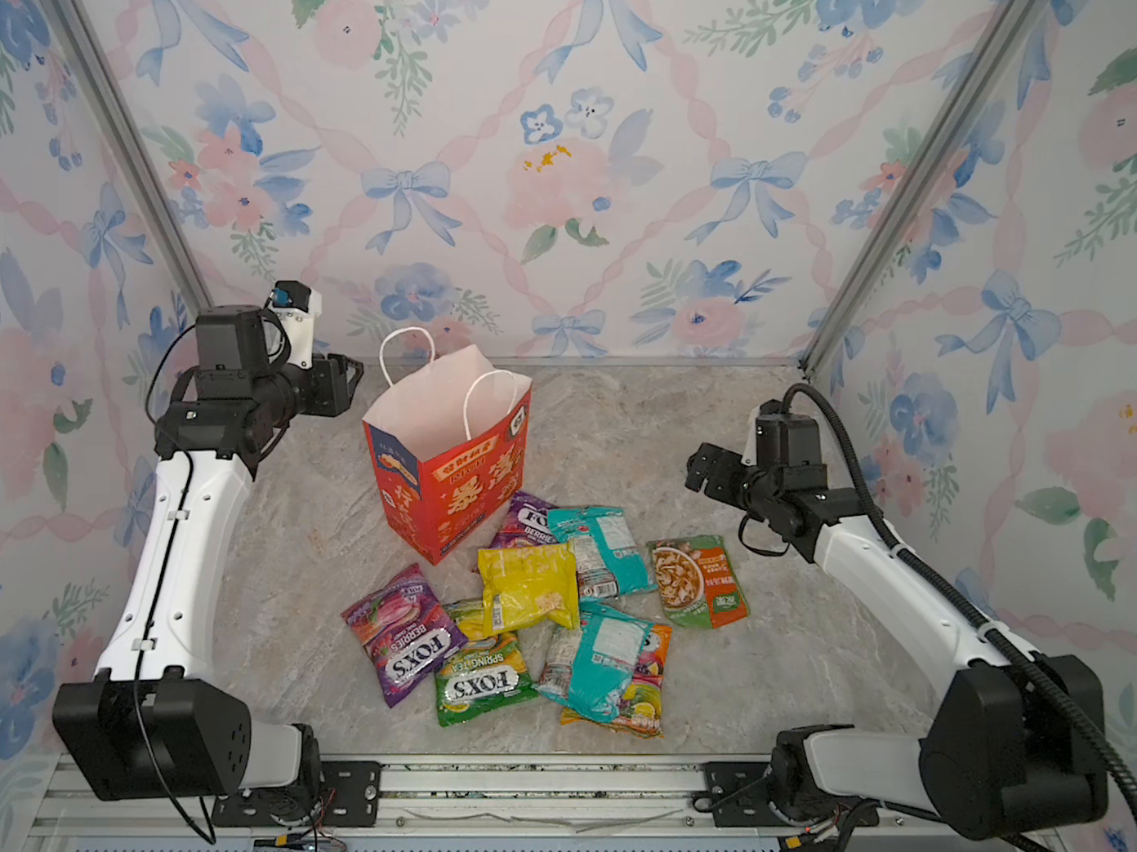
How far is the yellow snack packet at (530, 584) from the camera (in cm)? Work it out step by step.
Opposite edges: (527, 546), (532, 621)
Real span ≈ 10.8 cm
Apparent span = sqrt((532 - 527)^2 + (621 - 546)^2) = 75 px
Focal length ≈ 610 px
Depth = focal length * real span / apparent span = 610 * 10.8 / 75 = 87.8 cm
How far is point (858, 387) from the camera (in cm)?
112.5
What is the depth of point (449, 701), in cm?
81.3
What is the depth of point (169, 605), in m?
0.430
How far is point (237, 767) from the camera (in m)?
0.451
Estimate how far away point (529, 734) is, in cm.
80.4
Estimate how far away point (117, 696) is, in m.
0.412
